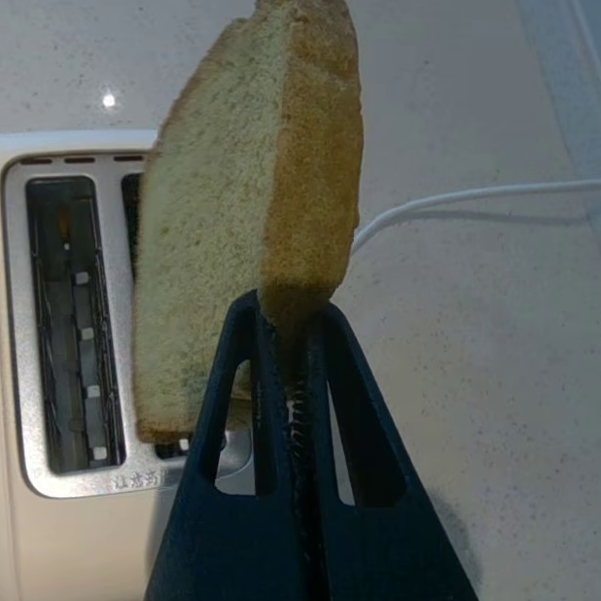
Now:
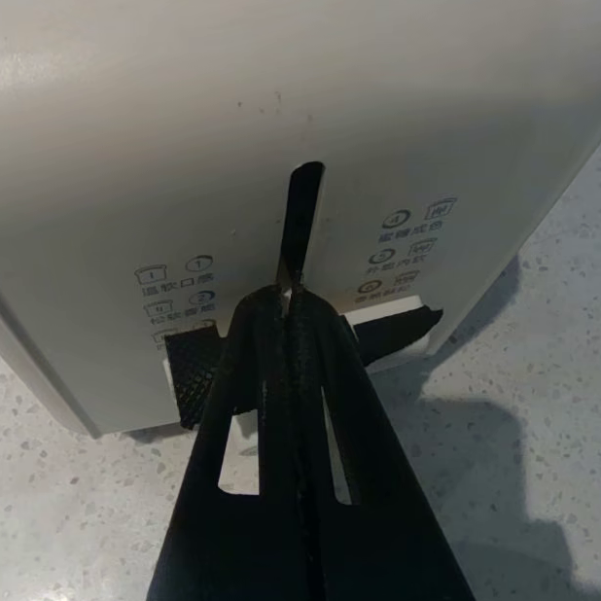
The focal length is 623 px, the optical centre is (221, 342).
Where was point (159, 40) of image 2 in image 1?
[123, 571]
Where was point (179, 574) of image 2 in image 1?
on the gripper
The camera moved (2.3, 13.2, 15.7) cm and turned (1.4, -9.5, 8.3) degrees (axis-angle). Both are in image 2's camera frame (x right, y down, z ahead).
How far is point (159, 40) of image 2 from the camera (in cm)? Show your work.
Same point in image 1: (123, 571)
Lens distortion: small
Corrected for the turn = (123, 571) rotated by (-1.4, 9.5, -8.3) degrees = (261, 591)
Shift in y = 591 - 40 = 551 px
Pixels from centre = 591 - 342 = 249 px
Depth = (focal length * move down - pixels from centre * move ahead) / shift = (623 * 13.2 - 249 * 15.7) / 551 = (8223.6 - 3909.3) / 551 = 4314.3 / 551 = 7.8 cm
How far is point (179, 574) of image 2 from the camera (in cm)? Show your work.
Same point in image 1: it moves with the camera, so can't triangulate
Depth: about 7.3 cm
